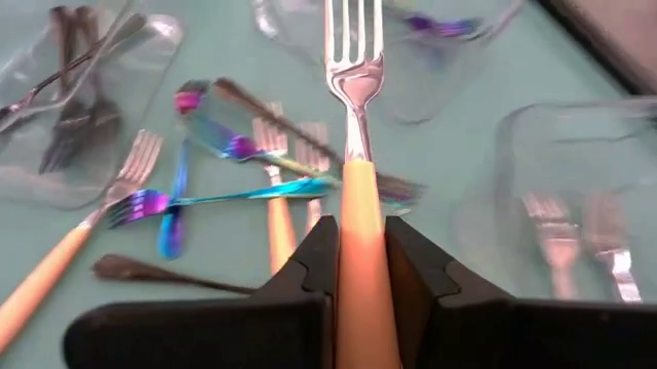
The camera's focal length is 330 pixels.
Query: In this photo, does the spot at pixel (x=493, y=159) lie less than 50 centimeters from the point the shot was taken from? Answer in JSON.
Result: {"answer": true}
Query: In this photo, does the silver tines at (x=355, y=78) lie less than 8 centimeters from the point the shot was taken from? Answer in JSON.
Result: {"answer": false}
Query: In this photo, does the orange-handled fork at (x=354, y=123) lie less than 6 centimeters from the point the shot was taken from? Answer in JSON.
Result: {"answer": false}
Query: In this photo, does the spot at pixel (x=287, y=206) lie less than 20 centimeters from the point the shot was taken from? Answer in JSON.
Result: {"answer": false}
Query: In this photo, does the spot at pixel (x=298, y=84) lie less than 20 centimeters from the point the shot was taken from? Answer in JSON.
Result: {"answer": false}
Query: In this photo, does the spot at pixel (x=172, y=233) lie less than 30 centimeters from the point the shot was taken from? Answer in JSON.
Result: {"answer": true}
